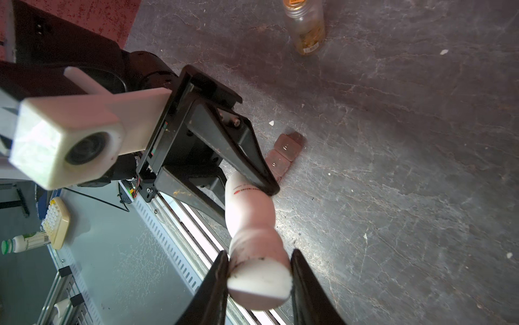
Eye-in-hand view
Q1. which closer to fingertip, the cap seen at (260, 283) or the containers seen at (287, 152)
A1. cap

